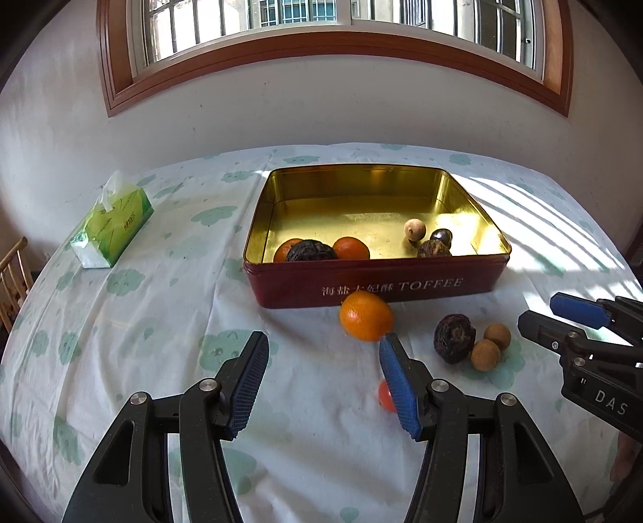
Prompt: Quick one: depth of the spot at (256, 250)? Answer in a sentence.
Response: That's 217 mm.

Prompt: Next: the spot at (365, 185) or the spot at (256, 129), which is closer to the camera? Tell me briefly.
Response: the spot at (365, 185)

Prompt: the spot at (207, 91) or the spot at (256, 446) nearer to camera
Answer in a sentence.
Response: Pretty sure it's the spot at (256, 446).

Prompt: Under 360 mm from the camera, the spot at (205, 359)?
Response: Yes.

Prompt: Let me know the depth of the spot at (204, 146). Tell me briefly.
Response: Around 597 mm.

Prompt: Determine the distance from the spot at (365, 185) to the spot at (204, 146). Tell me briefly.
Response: 553 mm

